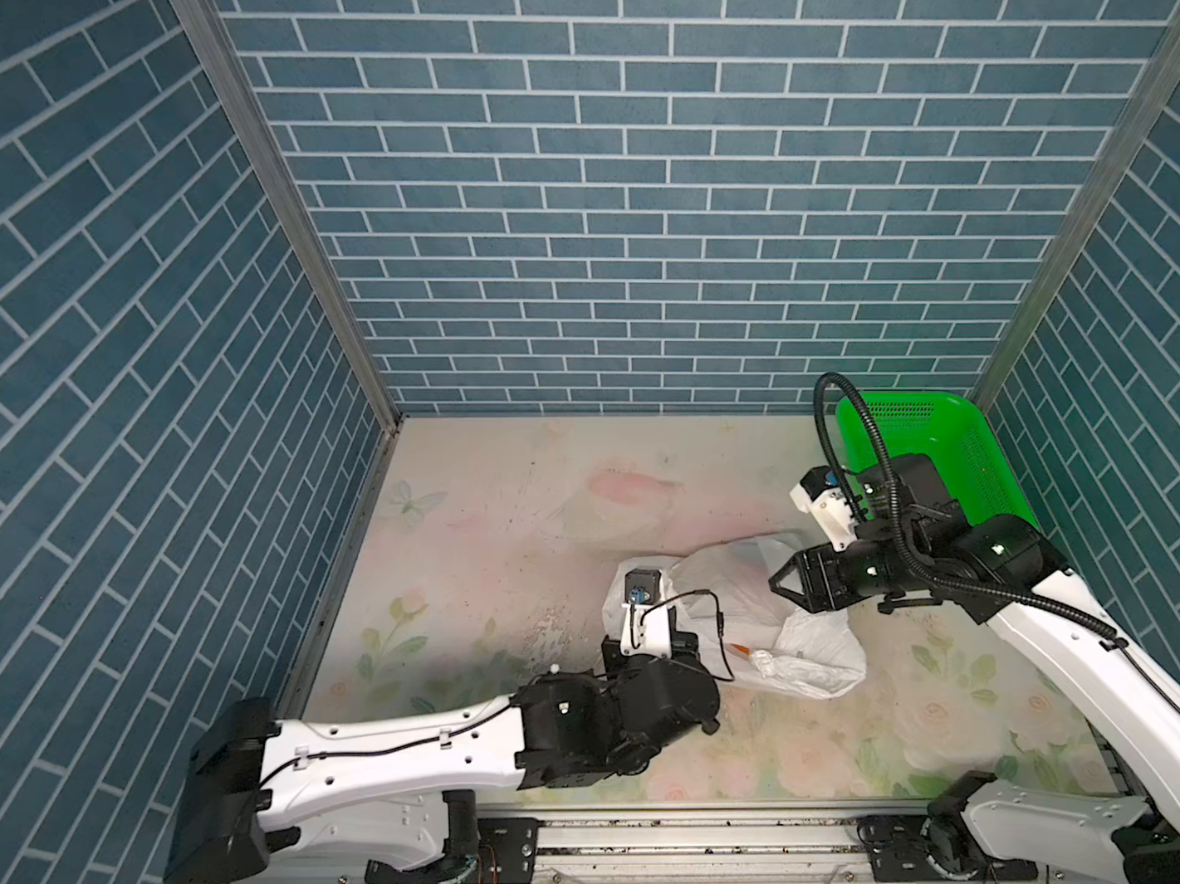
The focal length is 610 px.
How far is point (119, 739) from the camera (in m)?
0.638
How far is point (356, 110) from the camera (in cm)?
84.0
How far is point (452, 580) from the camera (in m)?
1.014
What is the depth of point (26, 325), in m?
0.542
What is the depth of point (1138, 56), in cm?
79.6
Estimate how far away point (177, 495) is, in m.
0.716
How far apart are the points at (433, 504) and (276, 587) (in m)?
0.274
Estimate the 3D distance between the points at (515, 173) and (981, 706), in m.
1.027
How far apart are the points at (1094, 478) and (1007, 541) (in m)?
0.587
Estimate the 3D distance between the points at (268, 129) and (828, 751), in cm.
115.9
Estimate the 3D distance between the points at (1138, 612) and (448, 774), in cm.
90.9
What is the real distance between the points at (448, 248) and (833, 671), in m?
0.860
